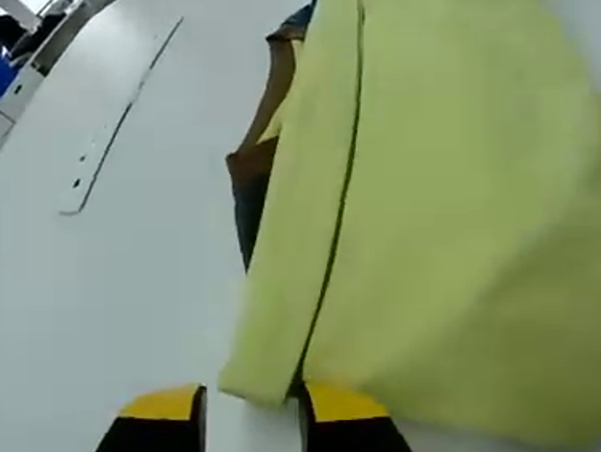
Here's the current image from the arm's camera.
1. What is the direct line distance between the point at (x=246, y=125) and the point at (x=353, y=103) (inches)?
2.9 inches.
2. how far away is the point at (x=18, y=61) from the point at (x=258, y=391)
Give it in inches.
98.8 inches.
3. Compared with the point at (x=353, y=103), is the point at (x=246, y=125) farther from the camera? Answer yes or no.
Yes.
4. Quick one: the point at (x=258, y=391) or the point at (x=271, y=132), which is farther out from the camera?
The point at (x=271, y=132).
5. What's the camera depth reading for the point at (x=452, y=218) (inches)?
4.8 inches.
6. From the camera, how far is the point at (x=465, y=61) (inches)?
6.1 inches.
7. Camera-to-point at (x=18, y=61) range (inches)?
56.6 inches.
